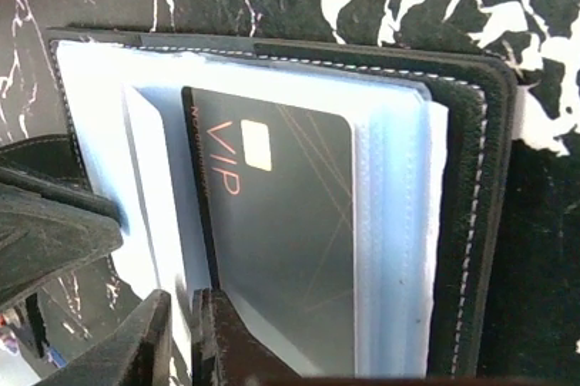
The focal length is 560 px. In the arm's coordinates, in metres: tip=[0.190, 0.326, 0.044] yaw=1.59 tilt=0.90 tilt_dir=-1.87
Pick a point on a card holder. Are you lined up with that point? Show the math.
Card holder: at (475, 87)
Spot straight below the gripper: (212, 281)
Gap right in the image ~ 0.049 m
Gap up in the image ~ 0.068 m
Image right, in the arm's axes = (cos(yaw), sin(yaw)) = (cos(1.59), sin(1.59)) = (-0.019, 1.000)
Image up, in the arm's axes = (-sin(yaw), cos(yaw)) = (-1.000, -0.019)
Move = gap right * image right + gap up * image up = 0.049 * (-0.019, 1.000) + 0.068 * (-1.000, -0.019) = (-0.069, 0.048) m
Goal = tip + move = (0.190, 0.326) + (-0.069, 0.048) = (0.121, 0.374) m
Distance to move = sqrt((-0.069)**2 + 0.048**2) = 0.084 m
Lined up (within 0.02 m)? 0.084 >= 0.02, so no
